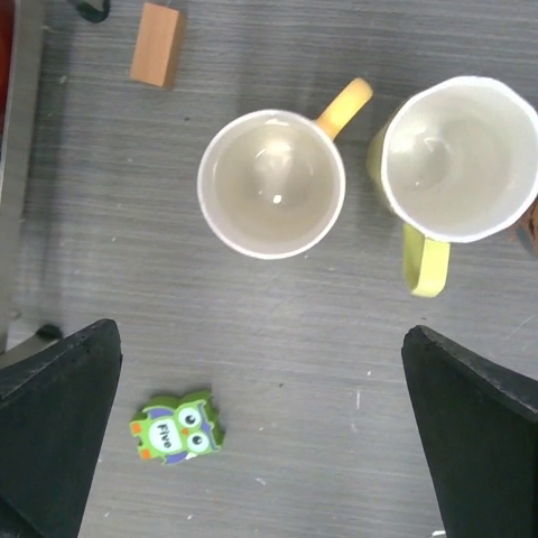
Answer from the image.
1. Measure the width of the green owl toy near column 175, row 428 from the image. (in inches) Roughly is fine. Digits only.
3
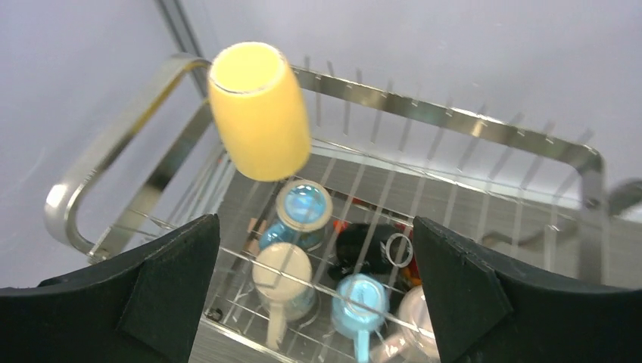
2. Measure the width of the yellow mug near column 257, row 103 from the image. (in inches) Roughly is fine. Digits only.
3
